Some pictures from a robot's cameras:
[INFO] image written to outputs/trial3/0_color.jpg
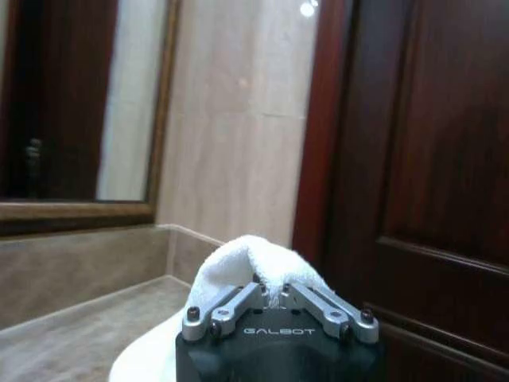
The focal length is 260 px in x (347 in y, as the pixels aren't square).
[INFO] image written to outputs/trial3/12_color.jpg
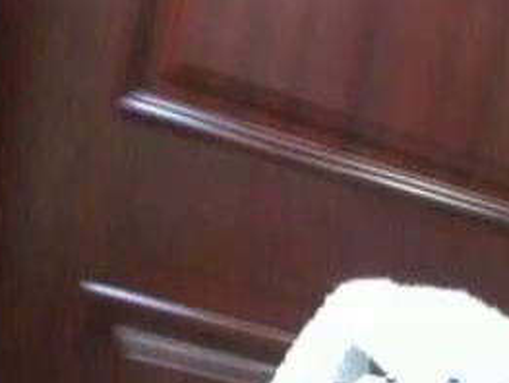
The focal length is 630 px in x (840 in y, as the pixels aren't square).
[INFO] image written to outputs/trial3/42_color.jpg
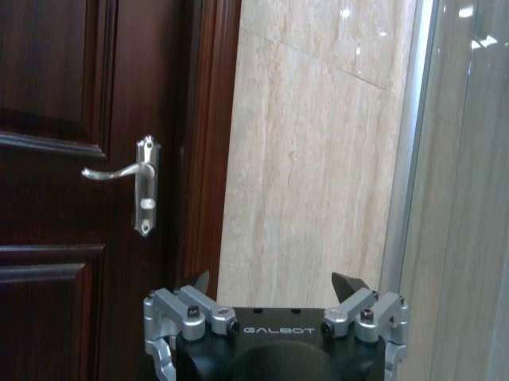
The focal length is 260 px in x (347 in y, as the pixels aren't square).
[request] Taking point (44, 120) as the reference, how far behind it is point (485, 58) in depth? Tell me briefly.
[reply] Estimated 14.8 cm.
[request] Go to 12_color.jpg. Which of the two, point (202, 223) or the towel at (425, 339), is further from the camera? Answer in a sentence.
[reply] Point (202, 223) lies farther out.
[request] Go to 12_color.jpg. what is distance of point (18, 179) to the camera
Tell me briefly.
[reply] 58.7 cm from the camera.
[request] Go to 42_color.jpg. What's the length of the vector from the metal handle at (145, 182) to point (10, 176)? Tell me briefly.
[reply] Somewhere around 19.7 cm.
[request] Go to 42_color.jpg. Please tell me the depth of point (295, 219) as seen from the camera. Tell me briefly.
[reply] Depth: 55.0 cm.
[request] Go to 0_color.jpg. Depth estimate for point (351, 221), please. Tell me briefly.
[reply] Estimated at 68.7 cm.
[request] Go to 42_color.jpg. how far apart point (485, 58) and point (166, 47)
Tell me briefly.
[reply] ~67.7 cm
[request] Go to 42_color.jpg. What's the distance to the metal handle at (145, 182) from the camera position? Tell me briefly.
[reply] About 48.7 cm from the camera.
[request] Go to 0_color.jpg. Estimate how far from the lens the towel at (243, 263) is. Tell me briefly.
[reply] Close to 19.4 cm.
